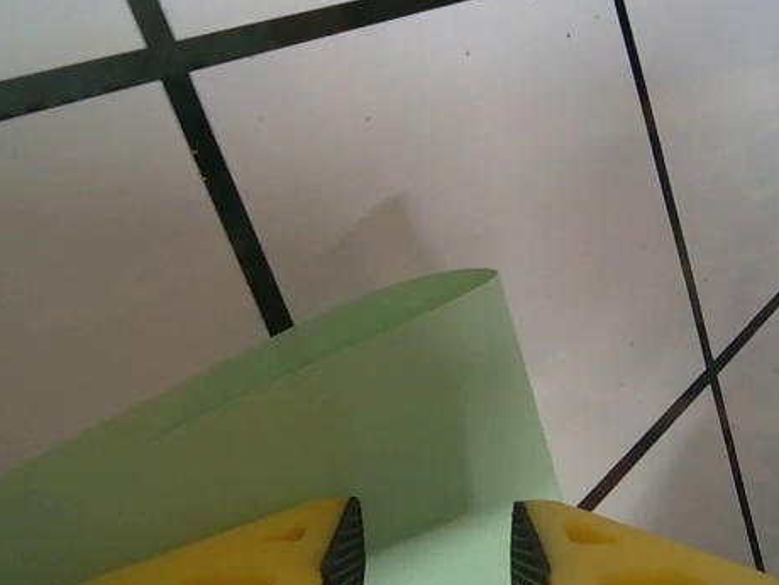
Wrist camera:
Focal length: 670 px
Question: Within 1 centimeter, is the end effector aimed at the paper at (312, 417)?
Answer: No.

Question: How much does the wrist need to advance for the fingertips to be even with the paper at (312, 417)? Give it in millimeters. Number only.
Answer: 7

